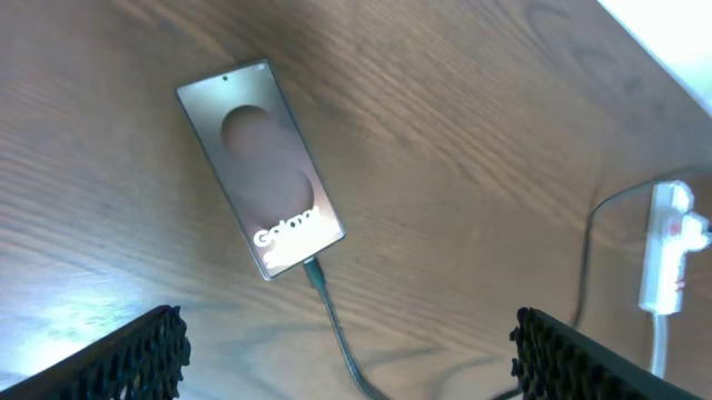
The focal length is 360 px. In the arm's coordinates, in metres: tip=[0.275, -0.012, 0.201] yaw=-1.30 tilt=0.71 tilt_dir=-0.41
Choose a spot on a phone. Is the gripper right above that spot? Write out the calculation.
Phone: at (236, 107)
Where the gripper would land: (227, 260)
Error right in the picture ≈ 0.001 m
Error up in the picture ≈ 0.119 m
Picture right, in the arm's axes = (cos(yaw), sin(yaw)) = (cos(-1.30), sin(-1.30)) = (0.267, -0.964)
Picture up, in the arm's axes = (-sin(yaw), cos(yaw)) = (0.964, 0.267)
Move = error right × picture right + error up × picture up = 0.001 × (0.267, -0.964) + 0.119 × (0.964, 0.267) = (0.115, 0.031) m
New position = tip + move = (0.275, -0.012) + (0.115, 0.031) = (0.390, 0.019) m
Distance to move = √(0.115² + 0.031²) = 0.119 m
Lined up (within 0.02 m)? 0.119 ≥ 0.02, so no
